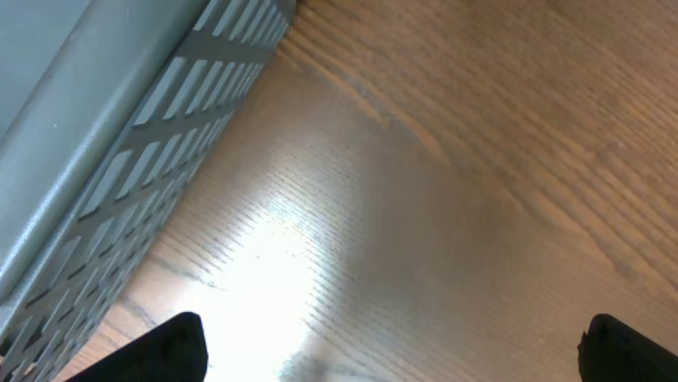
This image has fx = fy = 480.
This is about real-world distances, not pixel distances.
How far is it from the point at (226, 10) over to the point at (264, 102)?
Approx. 8.0 inches
What distance is the point at (126, 286) from the camera at?
Approx. 16.1 inches
Find the depth of the point at (515, 114).
Approx. 14.0 inches
The point at (264, 102) or the point at (9, 234), which one's closer?
The point at (9, 234)
